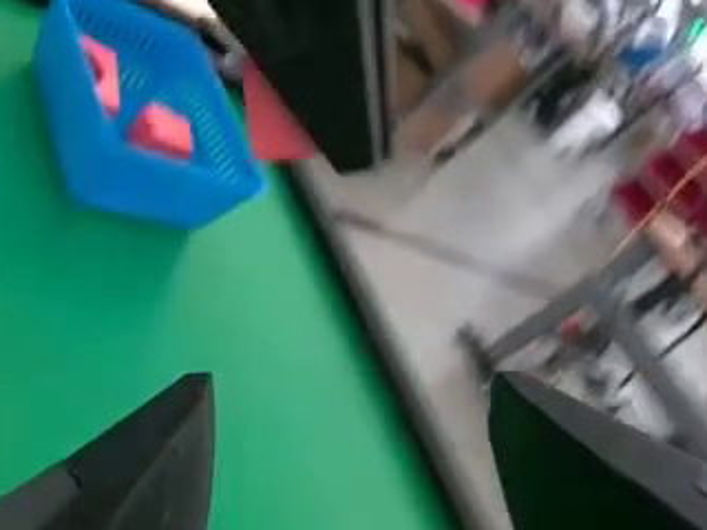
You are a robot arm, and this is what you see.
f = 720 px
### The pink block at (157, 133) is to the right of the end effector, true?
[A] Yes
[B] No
B

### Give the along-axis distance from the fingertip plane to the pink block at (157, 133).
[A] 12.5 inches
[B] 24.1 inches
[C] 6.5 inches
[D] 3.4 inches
A

